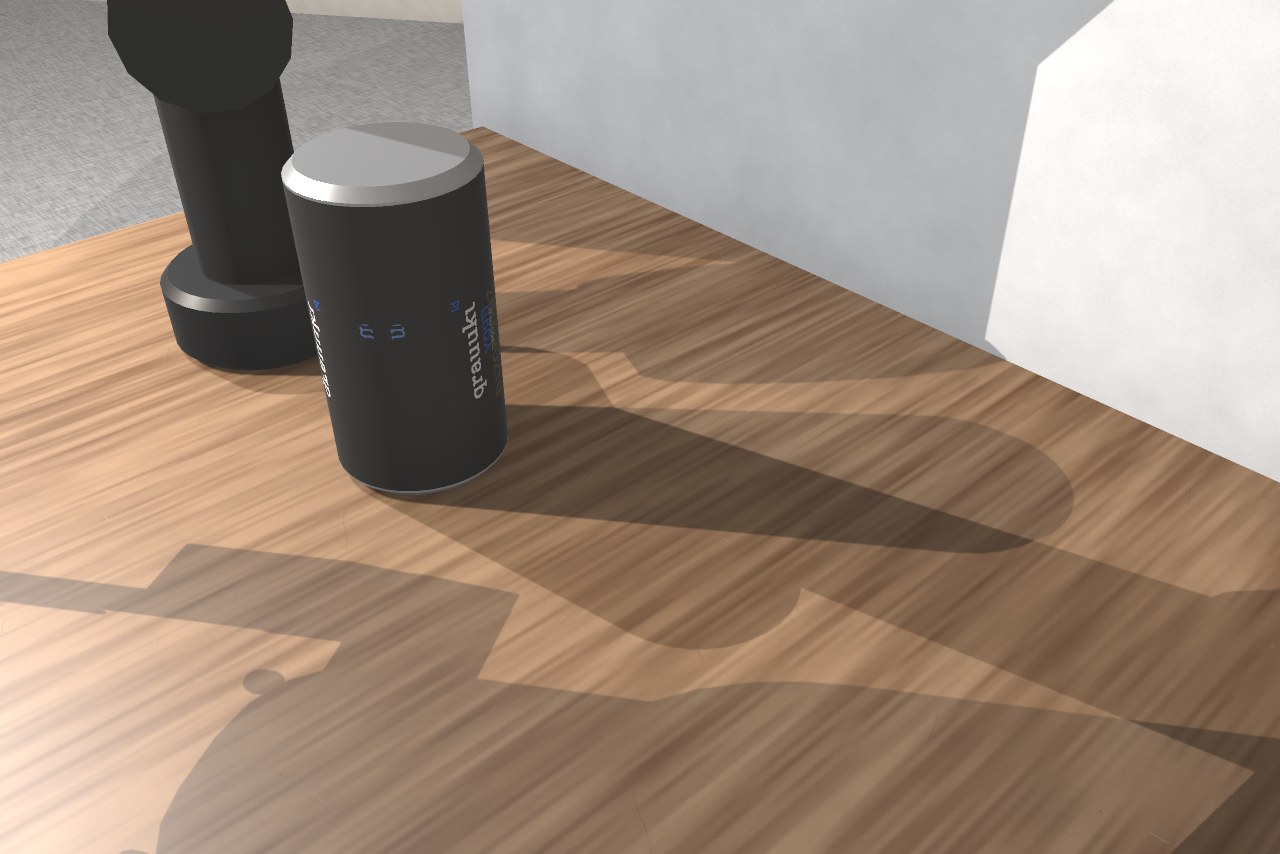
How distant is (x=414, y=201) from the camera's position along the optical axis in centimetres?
33.6

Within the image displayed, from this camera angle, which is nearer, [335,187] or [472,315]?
[335,187]

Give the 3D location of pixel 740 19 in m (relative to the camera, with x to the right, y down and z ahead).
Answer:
(0.049, -0.197, 0.521)

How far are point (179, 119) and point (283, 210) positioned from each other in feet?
0.175

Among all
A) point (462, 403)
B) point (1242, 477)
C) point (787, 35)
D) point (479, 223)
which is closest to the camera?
point (479, 223)

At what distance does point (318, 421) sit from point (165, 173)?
2.279 m

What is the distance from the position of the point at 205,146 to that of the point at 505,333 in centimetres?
14.8

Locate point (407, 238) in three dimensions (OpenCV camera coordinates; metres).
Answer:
(-0.074, -0.060, 0.342)

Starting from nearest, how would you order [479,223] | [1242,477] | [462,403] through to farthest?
[479,223] → [462,403] → [1242,477]

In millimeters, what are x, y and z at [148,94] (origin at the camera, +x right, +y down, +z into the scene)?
(-1317, -891, 2891)

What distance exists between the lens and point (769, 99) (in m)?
0.527

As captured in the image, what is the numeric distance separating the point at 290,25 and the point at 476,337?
14.4cm

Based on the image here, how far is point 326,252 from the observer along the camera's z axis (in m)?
0.346

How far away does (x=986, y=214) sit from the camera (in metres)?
0.460

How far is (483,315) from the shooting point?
37.8cm

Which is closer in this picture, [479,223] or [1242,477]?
[479,223]

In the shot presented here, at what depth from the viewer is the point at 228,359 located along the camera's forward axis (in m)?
0.468

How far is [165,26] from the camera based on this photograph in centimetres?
39.2

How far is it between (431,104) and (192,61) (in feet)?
8.358

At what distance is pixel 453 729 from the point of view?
31.5 centimetres

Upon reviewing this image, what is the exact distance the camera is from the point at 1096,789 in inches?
11.71

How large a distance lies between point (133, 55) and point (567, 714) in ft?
0.933

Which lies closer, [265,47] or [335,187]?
[335,187]
